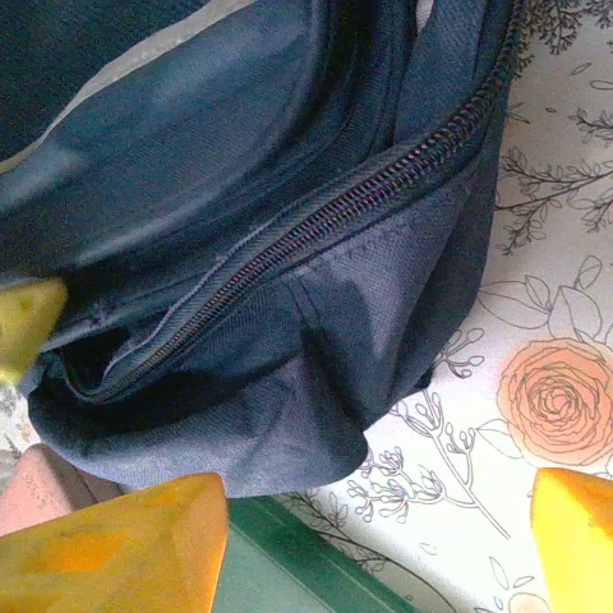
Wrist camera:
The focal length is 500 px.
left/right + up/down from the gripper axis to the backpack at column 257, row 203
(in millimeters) 35 mm left, 36 mm up
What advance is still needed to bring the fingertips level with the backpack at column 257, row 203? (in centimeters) 7.9 cm
